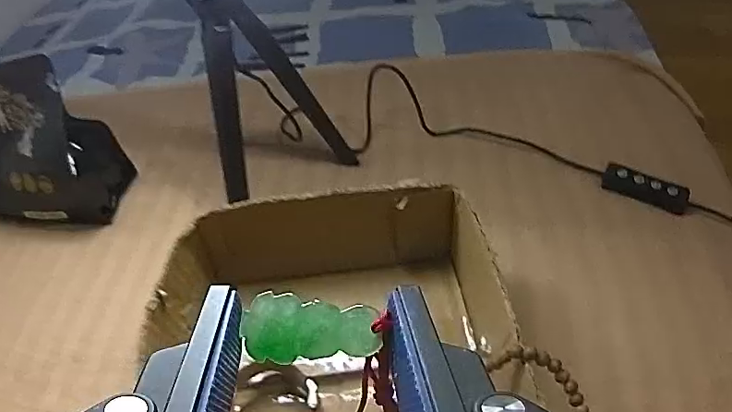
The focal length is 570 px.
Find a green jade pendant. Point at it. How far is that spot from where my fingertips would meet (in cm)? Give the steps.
Where the fingertips would meet: at (318, 311), depth ≈ 12.9 cm
Green jade pendant: at (304, 328), depth ≈ 11.5 cm
Forward = object depth - fingertip depth = 11.5 - 12.9 = -1.4 cm
Right of the fingertips ≈ -0.3 cm
Down from the fingertips ≈ 0.0 cm
Straight-line distance = √(forward² + right² + down²) = √((-1.4)² + (-0.3)² + 0.0²) = 1.4 cm
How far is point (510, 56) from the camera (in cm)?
54.8
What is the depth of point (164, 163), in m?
0.496
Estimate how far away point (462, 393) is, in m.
0.082
